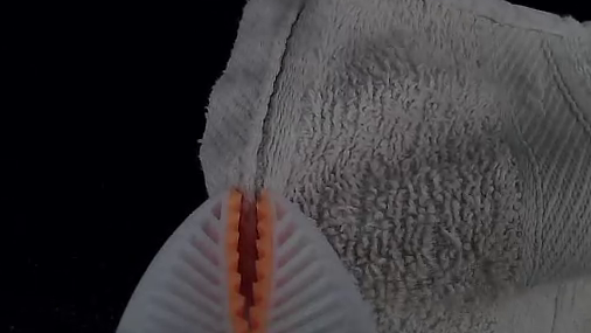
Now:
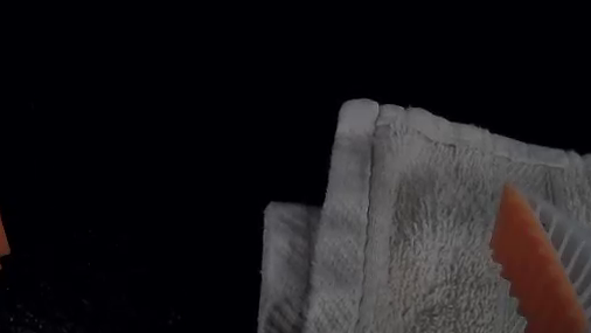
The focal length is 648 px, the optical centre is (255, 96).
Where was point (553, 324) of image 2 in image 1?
on the gripper
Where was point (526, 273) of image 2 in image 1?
on the gripper
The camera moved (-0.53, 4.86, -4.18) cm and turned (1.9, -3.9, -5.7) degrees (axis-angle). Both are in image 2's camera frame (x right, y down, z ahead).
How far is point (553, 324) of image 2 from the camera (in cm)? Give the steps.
In image 1: it moves with the camera, so can't triangulate
Depth by eye ≈ 9.3 cm
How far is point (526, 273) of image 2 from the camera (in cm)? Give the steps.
In image 1: it moves with the camera, so can't triangulate
Depth by eye ≈ 10.7 cm
